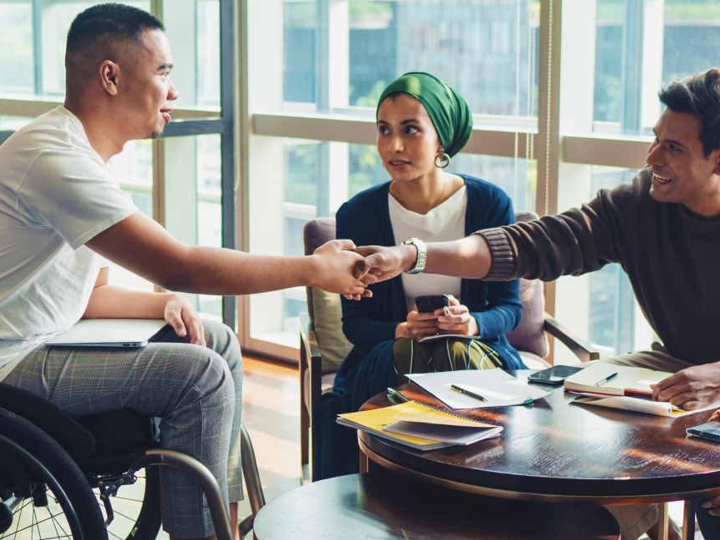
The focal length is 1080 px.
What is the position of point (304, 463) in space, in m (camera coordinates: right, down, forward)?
(-0.15, 0.53, 2.98)

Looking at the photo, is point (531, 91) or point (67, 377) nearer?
point (67, 377)

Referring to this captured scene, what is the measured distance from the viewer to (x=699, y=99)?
2.28 m

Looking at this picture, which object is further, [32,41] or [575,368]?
[32,41]

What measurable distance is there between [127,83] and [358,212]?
2.40 ft

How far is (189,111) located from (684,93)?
269 cm

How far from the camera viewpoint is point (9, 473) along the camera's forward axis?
78.1 inches

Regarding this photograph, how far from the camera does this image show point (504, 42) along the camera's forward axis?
390cm

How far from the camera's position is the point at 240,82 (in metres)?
4.71

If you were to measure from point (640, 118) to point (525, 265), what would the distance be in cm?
130

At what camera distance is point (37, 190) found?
6.84 ft

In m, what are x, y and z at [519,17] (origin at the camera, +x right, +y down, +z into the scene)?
(0.56, -0.89, 3.75)

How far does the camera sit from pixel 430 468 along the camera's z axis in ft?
5.70

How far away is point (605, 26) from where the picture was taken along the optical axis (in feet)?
11.8

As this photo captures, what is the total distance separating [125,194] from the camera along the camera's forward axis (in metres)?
2.14

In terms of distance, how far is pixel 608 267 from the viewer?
12.3ft

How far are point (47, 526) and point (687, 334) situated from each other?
1801mm

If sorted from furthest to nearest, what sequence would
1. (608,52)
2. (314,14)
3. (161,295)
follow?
(314,14) > (608,52) > (161,295)

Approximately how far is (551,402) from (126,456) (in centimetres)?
82

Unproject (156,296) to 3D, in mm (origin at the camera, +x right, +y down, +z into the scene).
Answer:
(-457, 61, 2477)

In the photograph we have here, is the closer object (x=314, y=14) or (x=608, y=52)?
(x=608, y=52)

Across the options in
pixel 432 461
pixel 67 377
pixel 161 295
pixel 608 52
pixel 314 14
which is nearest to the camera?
pixel 432 461

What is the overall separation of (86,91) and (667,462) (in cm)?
139
